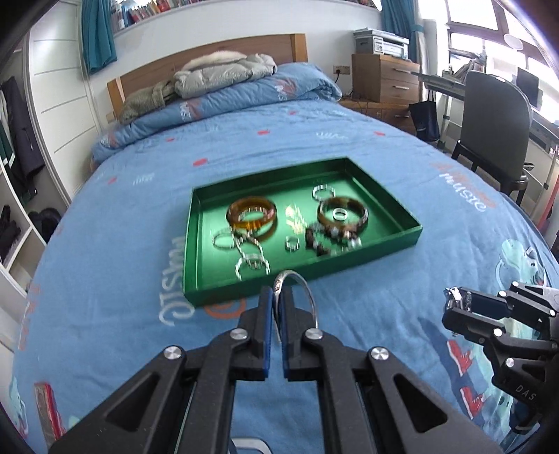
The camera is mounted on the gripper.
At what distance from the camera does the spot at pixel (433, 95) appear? Roughly 119.2 centimetres
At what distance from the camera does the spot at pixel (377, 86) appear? Roughly 124.3 centimetres
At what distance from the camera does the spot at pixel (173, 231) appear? Roughly 32.7 centimetres
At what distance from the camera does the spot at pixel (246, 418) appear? Roughly 14.1 centimetres
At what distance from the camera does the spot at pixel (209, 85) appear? Roughly 90.3 centimetres
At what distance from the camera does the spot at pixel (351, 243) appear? Roughly 25.6 centimetres
